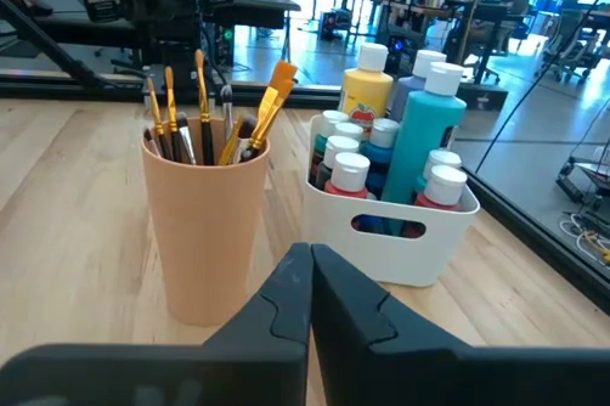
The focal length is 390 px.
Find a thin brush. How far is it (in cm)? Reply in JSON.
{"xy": [181, 120], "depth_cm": 24.9}
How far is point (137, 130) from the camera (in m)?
0.57
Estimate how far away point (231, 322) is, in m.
0.06
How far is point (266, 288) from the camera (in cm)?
7.7
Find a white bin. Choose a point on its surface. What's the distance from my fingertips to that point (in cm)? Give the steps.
Where the fingertips would meet: at (315, 279), depth ≈ 10.9 cm
White bin: at (404, 260), depth ≈ 32.2 cm
Ahead = object depth - fingertip depth = 32.2 - 10.9 = 21.3 cm
Right of the fingertips ≈ 9.3 cm
Down from the fingertips ≈ 2.1 cm
Total distance = √(ahead² + right² + down²) = √(21.3² + 9.3² + 2.1²) = 23.3 cm
